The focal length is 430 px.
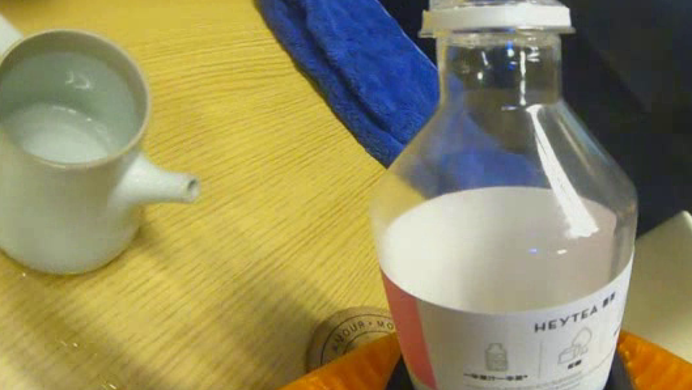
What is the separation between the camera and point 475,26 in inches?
2.79

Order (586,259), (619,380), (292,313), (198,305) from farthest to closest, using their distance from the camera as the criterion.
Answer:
(292,313) > (198,305) > (619,380) > (586,259)

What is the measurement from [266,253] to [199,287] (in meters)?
0.042

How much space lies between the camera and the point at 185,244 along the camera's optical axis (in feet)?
0.569

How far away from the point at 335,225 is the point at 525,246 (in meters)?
0.168

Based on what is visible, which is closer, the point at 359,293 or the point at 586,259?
the point at 586,259

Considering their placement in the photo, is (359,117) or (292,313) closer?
(292,313)

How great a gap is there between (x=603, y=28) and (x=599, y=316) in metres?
0.350

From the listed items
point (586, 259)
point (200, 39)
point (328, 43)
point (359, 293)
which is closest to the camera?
point (586, 259)

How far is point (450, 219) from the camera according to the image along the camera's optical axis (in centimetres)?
7.8

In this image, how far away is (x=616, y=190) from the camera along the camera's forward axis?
0.237 feet

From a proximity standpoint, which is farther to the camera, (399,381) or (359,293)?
(359,293)

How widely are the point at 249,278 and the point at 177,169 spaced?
0.223 feet

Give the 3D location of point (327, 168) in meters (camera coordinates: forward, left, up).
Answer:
(0.262, 0.012, 0.018)

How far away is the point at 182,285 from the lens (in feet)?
0.519

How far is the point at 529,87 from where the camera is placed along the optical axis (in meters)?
0.074

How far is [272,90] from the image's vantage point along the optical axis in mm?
276

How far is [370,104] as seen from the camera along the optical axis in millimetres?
292

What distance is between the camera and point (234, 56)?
27.0cm

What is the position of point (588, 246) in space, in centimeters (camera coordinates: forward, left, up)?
(6.9, -4.5, -1.2)

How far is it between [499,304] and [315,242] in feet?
0.494

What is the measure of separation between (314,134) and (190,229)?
126 millimetres

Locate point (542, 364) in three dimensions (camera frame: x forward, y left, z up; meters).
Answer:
(0.078, -0.039, -0.044)
